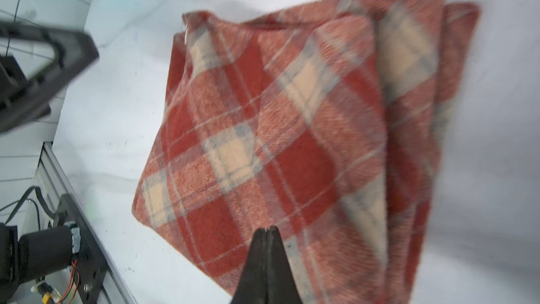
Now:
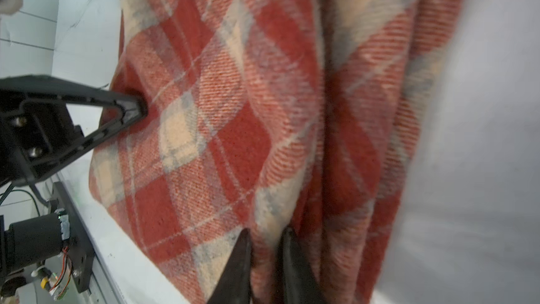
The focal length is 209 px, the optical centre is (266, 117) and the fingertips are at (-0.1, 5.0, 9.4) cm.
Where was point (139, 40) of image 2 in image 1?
[204, 76]
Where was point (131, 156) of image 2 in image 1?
[174, 181]
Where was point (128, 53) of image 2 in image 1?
[192, 84]
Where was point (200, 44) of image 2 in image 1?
[260, 87]
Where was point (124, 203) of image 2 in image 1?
[176, 223]
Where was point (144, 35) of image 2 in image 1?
[209, 73]
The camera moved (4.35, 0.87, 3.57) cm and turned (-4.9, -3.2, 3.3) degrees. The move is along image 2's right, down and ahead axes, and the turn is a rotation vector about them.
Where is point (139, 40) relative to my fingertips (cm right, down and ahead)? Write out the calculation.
Same point in image 1: (204, 76)
Lens distortion: small
Without the rotation = (204, 76) rotated by (4.9, 3.2, -3.3) degrees = (213, 61)
Shift in x = 213 - 139 = 74 px
Pixels from centre = 213 - 266 = -53 px
Depth = (focal length × move right - pixels from centre × move ahead) / shift = (209 × 4.35 - (-53) × 3.57) / 74 = (909.15 - (-189.21)) / 74 = 1098.36 / 74 = 14.8 cm
Right of the camera ≈ -9.0 cm
Down from the camera ≈ -5.1 cm
Offset = (right, down, depth) - fingertips = (-9.0, -5.1, 14.8) - (-0.1, 5.0, 9.4) = (-8.9, -10.1, 5.4) cm
Would closing now pinch that exact spot? no
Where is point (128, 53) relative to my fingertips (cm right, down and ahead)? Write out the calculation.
Same point in image 1: (192, 84)
Lens distortion: small
Without the rotation = (192, 84) rotated by (4.9, 3.2, -3.3) degrees = (202, 70)
Shift in x = 202 - 128 = 74 px
Pixels from centre = 202 - 266 = -64 px
Depth = (focal length × move right - pixels from centre × move ahead) / shift = (209 × 4.35 - (-64) × 3.57) / 74 = (909.15 - (-228.48)) / 74 = 1137.63 / 74 = 15.4 cm
Right of the camera ≈ -10.2 cm
Down from the camera ≈ -4.4 cm
Offset = (right, down, depth) - fingertips = (-10.2, -4.4, 15.4) - (-0.1, 5.0, 9.4) = (-10.1, -9.4, 6.0) cm
Would closing now pinch that exact spot? no
